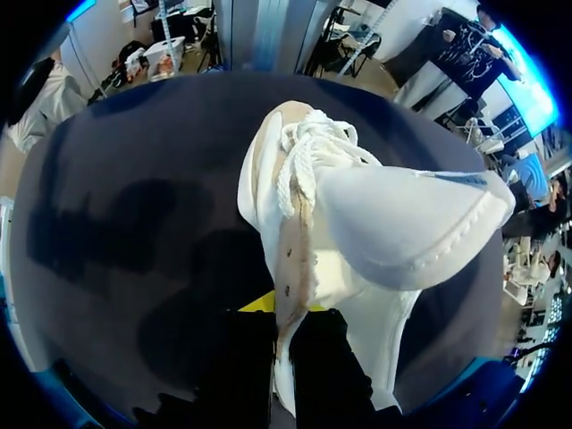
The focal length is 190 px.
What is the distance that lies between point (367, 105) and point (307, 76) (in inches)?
4.67

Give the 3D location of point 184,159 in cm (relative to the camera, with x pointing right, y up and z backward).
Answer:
(-11.6, 6.9, -19.0)

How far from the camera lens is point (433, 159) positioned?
0.27m

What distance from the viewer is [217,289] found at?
16.4 centimetres

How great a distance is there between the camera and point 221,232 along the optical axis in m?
0.18

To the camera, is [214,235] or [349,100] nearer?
[214,235]

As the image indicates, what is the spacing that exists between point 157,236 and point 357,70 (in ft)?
7.63

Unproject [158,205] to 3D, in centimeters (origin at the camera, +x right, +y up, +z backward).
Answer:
(-13.6, 1.5, -17.3)

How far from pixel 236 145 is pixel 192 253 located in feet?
0.43

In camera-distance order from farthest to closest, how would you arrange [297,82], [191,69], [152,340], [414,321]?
[191,69] → [297,82] → [414,321] → [152,340]

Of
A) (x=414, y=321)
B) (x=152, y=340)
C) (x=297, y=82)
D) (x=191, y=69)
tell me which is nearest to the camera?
(x=152, y=340)

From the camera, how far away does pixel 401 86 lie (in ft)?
5.37

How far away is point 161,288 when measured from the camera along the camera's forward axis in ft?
0.50

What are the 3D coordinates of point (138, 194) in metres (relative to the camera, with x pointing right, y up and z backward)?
(-0.170, 0.029, -0.170)

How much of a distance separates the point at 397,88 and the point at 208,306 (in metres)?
2.81

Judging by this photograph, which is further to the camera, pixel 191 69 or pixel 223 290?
pixel 191 69

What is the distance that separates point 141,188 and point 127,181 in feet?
0.10

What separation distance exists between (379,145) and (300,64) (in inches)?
21.38

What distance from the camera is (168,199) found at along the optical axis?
0.577ft

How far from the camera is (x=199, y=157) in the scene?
0.19 metres

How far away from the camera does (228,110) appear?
0.708 feet

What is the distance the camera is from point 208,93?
0.22m

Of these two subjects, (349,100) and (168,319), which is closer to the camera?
(168,319)
